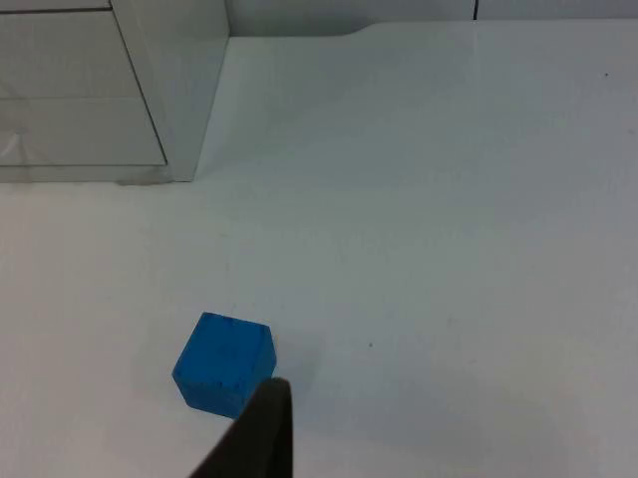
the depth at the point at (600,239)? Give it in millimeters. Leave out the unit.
487
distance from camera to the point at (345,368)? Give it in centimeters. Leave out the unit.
42.8
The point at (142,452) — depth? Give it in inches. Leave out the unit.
15.8
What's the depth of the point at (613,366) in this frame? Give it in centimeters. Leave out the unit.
41.5
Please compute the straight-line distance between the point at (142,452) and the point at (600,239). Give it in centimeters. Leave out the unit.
37.8
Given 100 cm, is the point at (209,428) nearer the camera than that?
yes
